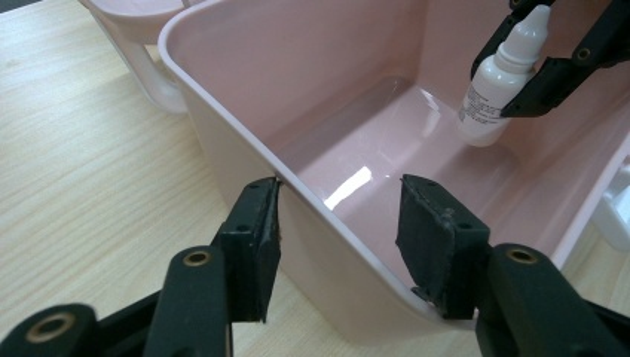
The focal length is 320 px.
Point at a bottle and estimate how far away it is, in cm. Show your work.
Pixel: (504, 73)
Opposite edges: (484, 63), (525, 83)
Apparent size = √((525 - 484)² + (83 - 63)²) = 46 px
Actual size ≈ 2.5 cm
Distance = focal length × actual size / apparent size = 320 × 2.5 / 46 = 17.4 cm
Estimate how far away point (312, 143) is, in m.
0.26
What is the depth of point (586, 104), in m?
0.21
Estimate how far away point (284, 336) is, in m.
0.19
